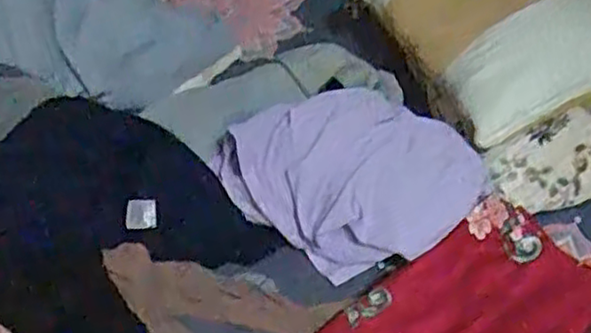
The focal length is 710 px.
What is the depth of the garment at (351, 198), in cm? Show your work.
Edges: (268, 108), (418, 258)
Actual span ≈ 23.3 cm
Span in the image = √((418 − 268)² + (258 − 108)²) = 212 px
Distance = focal length × actual span ÷ span in the image = 710 × 23.3 ÷ 212 = 78.0 cm
